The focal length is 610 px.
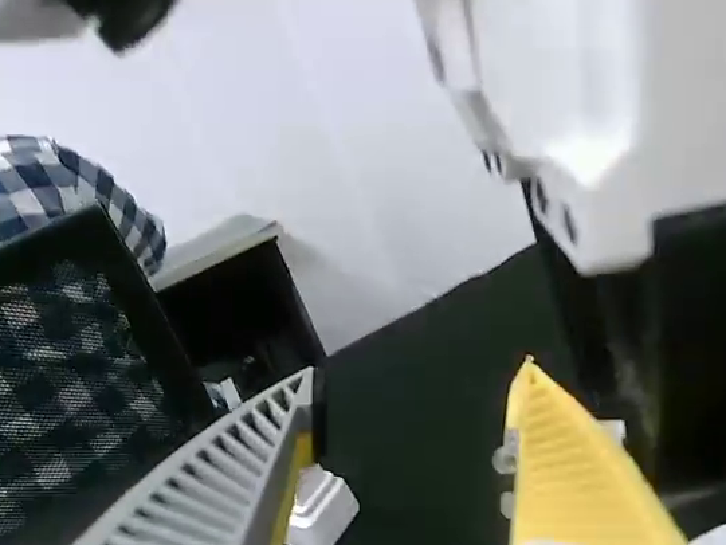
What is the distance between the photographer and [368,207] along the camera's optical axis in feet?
5.06

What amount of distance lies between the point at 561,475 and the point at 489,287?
0.37m

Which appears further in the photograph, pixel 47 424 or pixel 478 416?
pixel 47 424

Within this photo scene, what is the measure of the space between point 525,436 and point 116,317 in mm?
517

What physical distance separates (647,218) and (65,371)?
58.1cm

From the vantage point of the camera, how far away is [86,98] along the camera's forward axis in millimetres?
1503

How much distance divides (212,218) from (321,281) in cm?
34.8

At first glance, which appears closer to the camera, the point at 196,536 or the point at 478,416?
the point at 196,536

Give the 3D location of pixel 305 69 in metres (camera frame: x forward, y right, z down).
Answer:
(1.442, -0.137, -0.480)

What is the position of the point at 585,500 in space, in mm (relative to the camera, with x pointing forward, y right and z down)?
(94, 34, 35)

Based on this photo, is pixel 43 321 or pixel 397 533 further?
pixel 43 321

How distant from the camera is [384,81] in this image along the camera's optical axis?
134.0cm

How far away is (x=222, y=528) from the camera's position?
83 millimetres

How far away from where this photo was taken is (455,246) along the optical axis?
4.658 feet

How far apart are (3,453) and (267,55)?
3.772 feet

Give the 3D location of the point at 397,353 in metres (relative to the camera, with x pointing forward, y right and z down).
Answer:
(0.413, 0.024, 0.055)

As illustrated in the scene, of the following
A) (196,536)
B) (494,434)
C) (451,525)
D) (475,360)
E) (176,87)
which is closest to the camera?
(196,536)

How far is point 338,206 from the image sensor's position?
1574mm

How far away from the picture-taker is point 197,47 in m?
1.50

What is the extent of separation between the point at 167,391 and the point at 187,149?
1132mm

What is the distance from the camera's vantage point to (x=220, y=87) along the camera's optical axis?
1.53 meters

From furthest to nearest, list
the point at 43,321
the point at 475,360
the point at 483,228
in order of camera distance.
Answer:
the point at 483,228 → the point at 43,321 → the point at 475,360

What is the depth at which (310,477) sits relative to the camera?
10.20 inches
